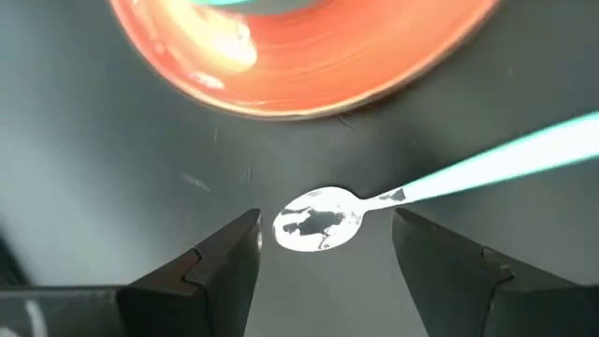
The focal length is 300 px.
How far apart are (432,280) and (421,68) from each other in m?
0.123

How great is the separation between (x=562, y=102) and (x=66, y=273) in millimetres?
421

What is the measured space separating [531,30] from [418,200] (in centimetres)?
11.1

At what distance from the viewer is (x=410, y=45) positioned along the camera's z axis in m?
0.167

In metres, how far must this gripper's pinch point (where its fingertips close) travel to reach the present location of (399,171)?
0.099

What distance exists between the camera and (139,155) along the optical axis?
253 millimetres

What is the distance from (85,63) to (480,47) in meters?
0.304

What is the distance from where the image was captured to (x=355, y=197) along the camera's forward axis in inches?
7.85

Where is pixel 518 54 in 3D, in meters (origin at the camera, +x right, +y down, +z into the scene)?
(0.119, -0.064, 0.166)

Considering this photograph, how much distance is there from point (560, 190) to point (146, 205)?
291 millimetres

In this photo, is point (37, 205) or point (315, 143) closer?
point (315, 143)

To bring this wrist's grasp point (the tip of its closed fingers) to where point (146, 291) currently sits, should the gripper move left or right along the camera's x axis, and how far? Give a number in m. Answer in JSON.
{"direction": "left", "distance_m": 0.031}

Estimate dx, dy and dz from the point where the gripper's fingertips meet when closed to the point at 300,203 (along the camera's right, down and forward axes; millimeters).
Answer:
(-11, 3, 100)

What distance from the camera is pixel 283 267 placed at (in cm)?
22.4

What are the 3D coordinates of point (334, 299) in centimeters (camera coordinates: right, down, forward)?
(2.3, 9.1, 21.5)

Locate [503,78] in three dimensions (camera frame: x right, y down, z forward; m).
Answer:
(0.113, -0.052, 0.169)

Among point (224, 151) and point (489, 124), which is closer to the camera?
point (489, 124)

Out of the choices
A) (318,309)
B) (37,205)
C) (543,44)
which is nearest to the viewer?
(543,44)

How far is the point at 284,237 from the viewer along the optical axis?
21.9cm

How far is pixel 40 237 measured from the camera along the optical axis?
0.994 ft

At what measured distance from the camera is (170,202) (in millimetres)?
249

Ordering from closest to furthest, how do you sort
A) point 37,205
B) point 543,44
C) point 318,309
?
1. point 543,44
2. point 318,309
3. point 37,205

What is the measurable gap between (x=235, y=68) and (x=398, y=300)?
0.615ft

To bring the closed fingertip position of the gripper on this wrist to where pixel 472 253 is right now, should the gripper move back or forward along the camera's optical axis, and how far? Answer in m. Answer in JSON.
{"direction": "back", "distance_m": 0.038}

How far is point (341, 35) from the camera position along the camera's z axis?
0.181 metres

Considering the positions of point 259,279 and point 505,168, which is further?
point 259,279

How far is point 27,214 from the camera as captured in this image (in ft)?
1.001
